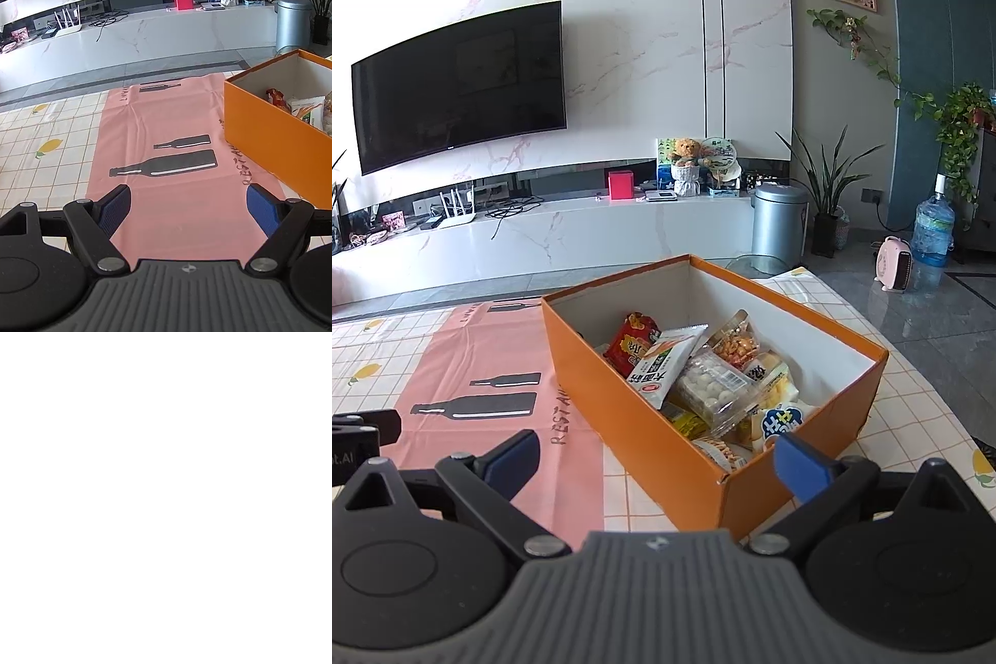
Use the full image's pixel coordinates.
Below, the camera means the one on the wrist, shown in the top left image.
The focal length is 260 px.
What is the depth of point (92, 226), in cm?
7.8
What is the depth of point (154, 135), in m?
0.46
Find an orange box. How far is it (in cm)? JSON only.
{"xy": [299, 147], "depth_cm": 29.7}
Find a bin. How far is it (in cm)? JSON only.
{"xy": [292, 23], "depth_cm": 148.3}
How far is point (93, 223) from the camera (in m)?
0.08
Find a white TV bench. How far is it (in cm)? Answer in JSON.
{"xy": [135, 43], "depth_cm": 164.2}
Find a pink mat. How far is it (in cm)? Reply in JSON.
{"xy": [173, 138], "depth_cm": 45.1}
